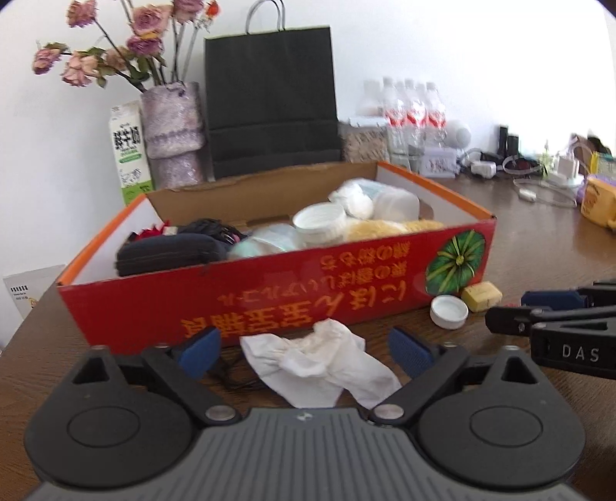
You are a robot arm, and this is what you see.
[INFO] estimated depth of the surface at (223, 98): 47.3 centimeters
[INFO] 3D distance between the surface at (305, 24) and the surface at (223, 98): 27.7 centimeters
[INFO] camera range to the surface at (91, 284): 13.9 centimeters
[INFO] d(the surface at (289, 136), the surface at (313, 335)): 45.7 centimeters
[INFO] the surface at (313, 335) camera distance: 16.6 centimeters
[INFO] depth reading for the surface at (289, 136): 52.5 centimeters
